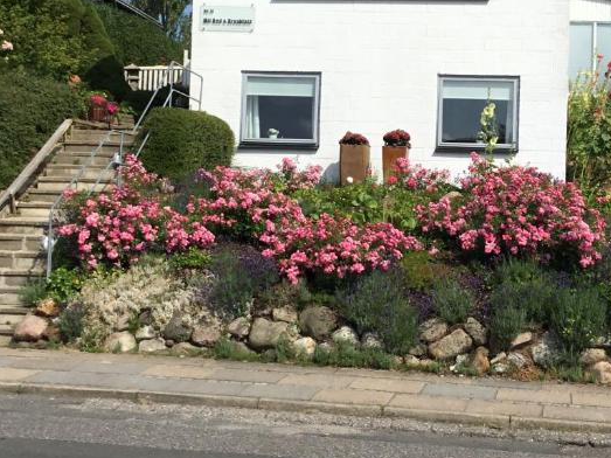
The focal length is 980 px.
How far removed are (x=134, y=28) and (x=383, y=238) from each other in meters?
19.8

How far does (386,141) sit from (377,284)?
523 cm

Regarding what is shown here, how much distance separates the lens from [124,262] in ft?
42.1

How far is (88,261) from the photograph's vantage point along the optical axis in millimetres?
12650

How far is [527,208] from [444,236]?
1287 mm

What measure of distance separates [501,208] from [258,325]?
3.24 m

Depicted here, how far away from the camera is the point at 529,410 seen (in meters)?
9.04

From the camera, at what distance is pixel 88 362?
1118cm

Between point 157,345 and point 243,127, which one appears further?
point 243,127

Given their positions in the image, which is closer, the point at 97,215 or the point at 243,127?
the point at 97,215

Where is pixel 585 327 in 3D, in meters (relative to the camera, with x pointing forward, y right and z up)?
(10.41, 3.03, -1.07)

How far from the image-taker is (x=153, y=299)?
12.0 meters

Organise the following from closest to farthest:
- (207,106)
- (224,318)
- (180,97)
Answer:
1. (224,318)
2. (207,106)
3. (180,97)

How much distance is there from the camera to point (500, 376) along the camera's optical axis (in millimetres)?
10671

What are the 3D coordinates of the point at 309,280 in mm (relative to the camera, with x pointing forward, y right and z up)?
(11908, 51, -622)

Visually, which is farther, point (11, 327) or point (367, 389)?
point (11, 327)

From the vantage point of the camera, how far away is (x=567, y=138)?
1729 centimetres

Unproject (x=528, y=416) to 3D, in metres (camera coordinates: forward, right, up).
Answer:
(8.81, 2.02, -1.70)

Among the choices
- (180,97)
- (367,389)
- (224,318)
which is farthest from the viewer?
(180,97)

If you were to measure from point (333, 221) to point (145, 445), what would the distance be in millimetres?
4749

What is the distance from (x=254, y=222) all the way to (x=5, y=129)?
493cm

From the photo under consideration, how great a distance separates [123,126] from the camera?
1832 centimetres

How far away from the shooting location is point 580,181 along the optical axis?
1706 centimetres
